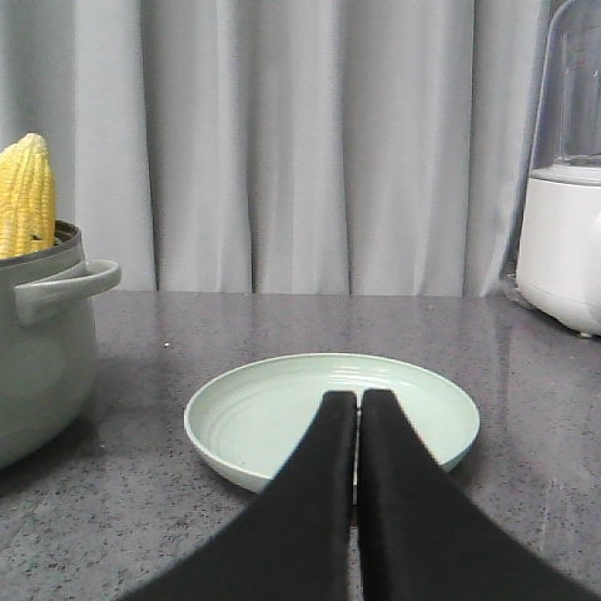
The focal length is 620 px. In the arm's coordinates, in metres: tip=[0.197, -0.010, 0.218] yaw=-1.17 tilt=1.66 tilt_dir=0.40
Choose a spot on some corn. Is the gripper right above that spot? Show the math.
Corn: at (8, 200)
Where the gripper would land: below the picture
Offset right in the picture ≈ -0.234 m
Offset up in the picture ≈ 0.316 m
Picture right, in the arm's axes = (cos(yaw), sin(yaw)) = (cos(-1.17), sin(-1.17)) = (0.390, -0.921)
Picture up, in the arm's axes = (-sin(yaw), cos(yaw)) = (0.921, 0.390)
Move = offset right × picture right + offset up × picture up = -0.234 × (0.390, -0.921) + 0.316 × (0.921, 0.390) = (0.200, 0.339) m
Target = tip + move = (0.197, -0.010) + (0.200, 0.339) = (0.397, 0.329) m
Length of the move = √(0.200² + 0.339²) = 0.394 m
Lined up (within 0.02 m)? 0.394 ≥ 0.02, so no
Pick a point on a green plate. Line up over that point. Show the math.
Green plate: at (248, 418)
Where the gripper would land: below the picture
Offset right in the picture ≈ -0.074 m
Offset up in the picture ≈ 0.299 m
Picture right, in the arm's axes = (cos(yaw), sin(yaw)) = (cos(-1.17), sin(-1.17)) = (0.390, -0.921)
Picture up, in the arm's axes = (-sin(yaw), cos(yaw)) = (0.921, 0.390)
Move = offset right × picture right + offset up × picture up = -0.074 × (0.390, -0.921) + 0.299 × (0.921, 0.390) = (0.247, 0.185) m
Target = tip + move = (0.197, -0.010) + (0.247, 0.185) = (0.444, 0.175) m
Length of the move = √(0.247² + 0.185²) = 0.309 m
Lined up to begin with (within 0.02 m)? 0.309 ≥ 0.02, so no
